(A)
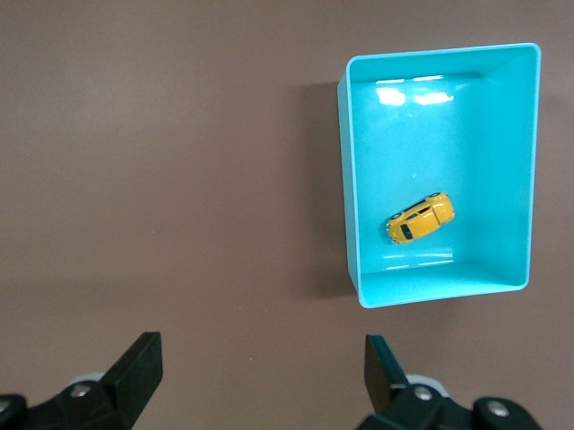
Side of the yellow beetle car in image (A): right.
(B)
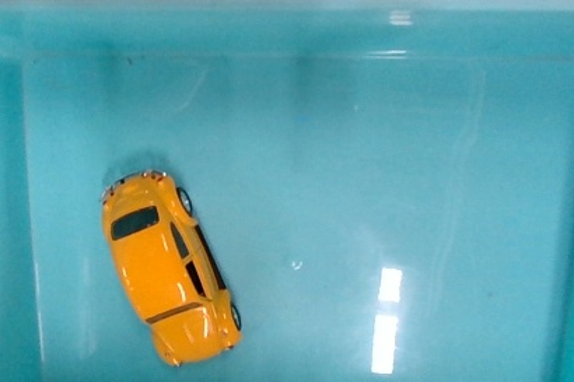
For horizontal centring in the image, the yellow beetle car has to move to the right.
